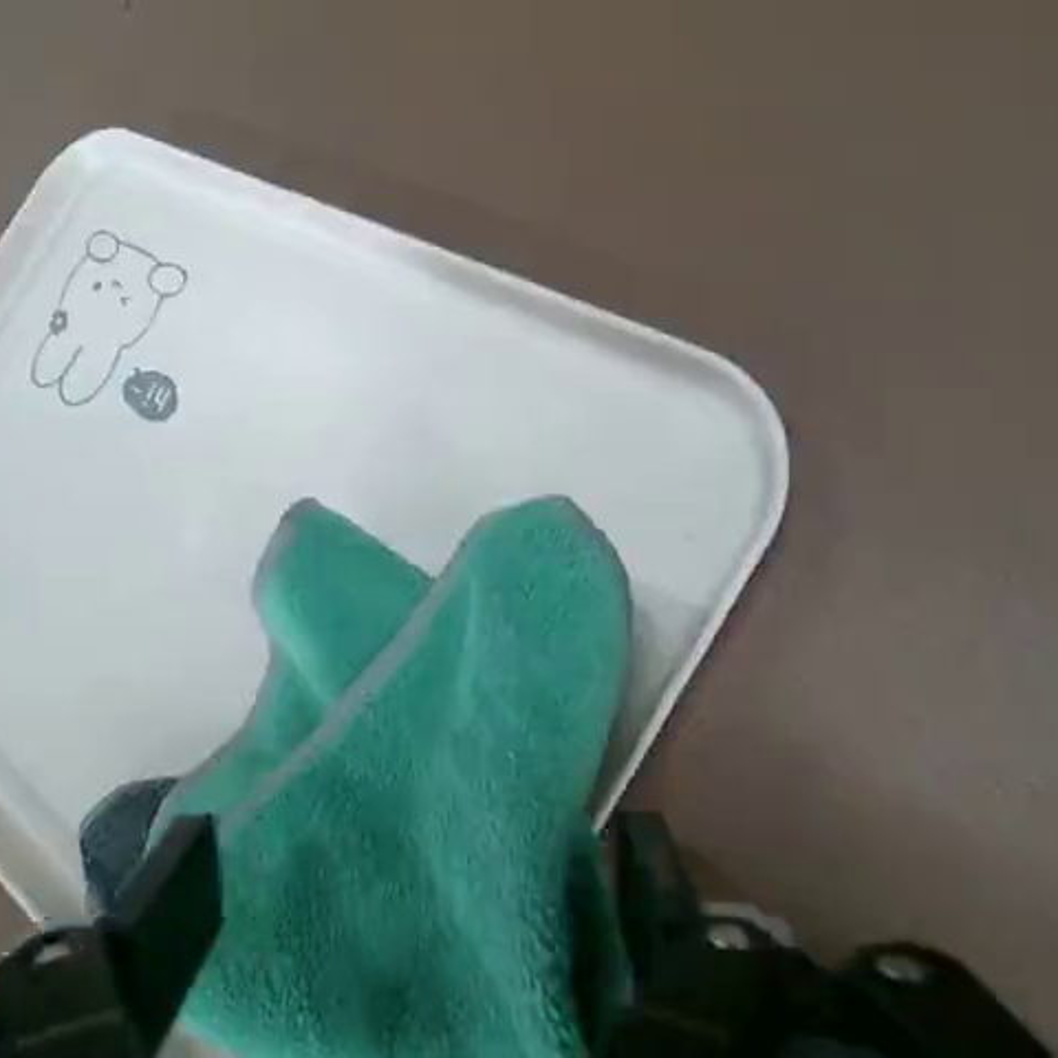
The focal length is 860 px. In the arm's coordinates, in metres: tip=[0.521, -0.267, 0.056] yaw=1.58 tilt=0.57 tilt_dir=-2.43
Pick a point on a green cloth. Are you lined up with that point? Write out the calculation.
Green cloth: at (446, 748)
Where the gripper would land: (423, 831)
Gap right in the image ≈ 0.002 m
Gap up in the image ≈ 0.015 m
Image right, in the arm's axes = (cos(yaw), sin(yaw)) = (cos(1.58), sin(1.58)) = (-0.009, 1.000)
Image up, in the arm's axes = (-sin(yaw), cos(yaw)) = (-1.000, -0.009)
Move = gap right × image right + gap up × image up = 0.002 × (-0.009, 1.000) + 0.015 × (-1.000, -0.009) = (-0.015, 0.002) m
Goal = tip + move = (0.521, -0.267) + (-0.015, 0.002) = (0.506, -0.265) m
Distance to move = √((-0.015)² + 0.002²) = 0.015 m
Lined up (within 0.02 m)? 0.015 < 0.02, so yes
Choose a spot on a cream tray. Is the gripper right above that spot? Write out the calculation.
Cream tray: at (206, 441)
Where the gripper would land: (423, 831)
Gap right in the image ≈ -0.103 m
Gap up in the image ≈ 0.115 m
Image right, in the arm's axes = (cos(yaw), sin(yaw)) = (cos(1.58), sin(1.58)) = (-0.009, 1.000)
Image up, in the arm's axes = (-sin(yaw), cos(yaw)) = (-1.000, -0.009)
Move = gap right × image right + gap up × image up = -0.103 × (-0.009, 1.000) + 0.115 × (-1.000, -0.009) = (-0.114, -0.104) m
Goal = tip + move = (0.521, -0.267) + (-0.114, -0.104) = (0.407, -0.371) m
Distance to move = √((-0.114)² + (-0.104)²) = 0.154 m
Lined up (within 0.02 m)? 0.154 ≥ 0.02, so no
